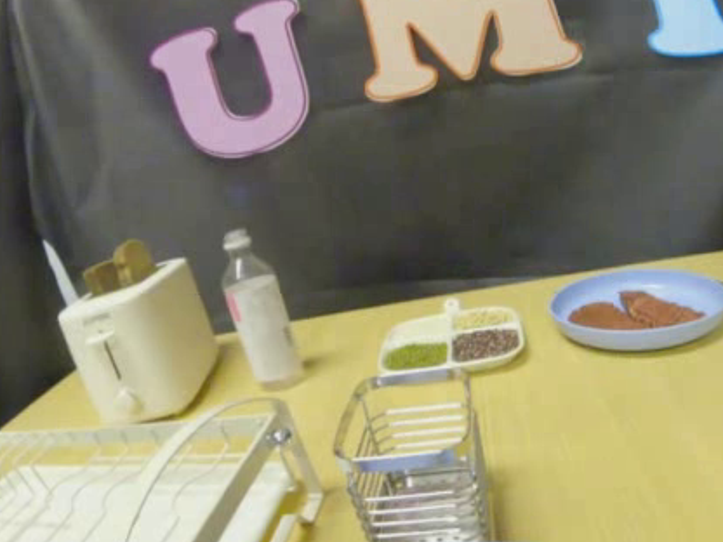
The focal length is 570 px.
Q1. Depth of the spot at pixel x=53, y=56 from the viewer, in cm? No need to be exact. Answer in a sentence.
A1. The spot at pixel x=53, y=56 is at a depth of 98 cm.

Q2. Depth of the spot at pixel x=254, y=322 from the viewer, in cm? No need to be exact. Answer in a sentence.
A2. The spot at pixel x=254, y=322 is at a depth of 60 cm.

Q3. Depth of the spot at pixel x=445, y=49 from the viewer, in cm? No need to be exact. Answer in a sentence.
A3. The spot at pixel x=445, y=49 is at a depth of 82 cm.

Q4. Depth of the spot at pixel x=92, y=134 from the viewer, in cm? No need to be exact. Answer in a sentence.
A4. The spot at pixel x=92, y=134 is at a depth of 101 cm.

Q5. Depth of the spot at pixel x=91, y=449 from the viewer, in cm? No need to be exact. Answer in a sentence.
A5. The spot at pixel x=91, y=449 is at a depth of 57 cm.

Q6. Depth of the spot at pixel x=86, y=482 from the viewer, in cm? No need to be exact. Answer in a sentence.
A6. The spot at pixel x=86, y=482 is at a depth of 49 cm.

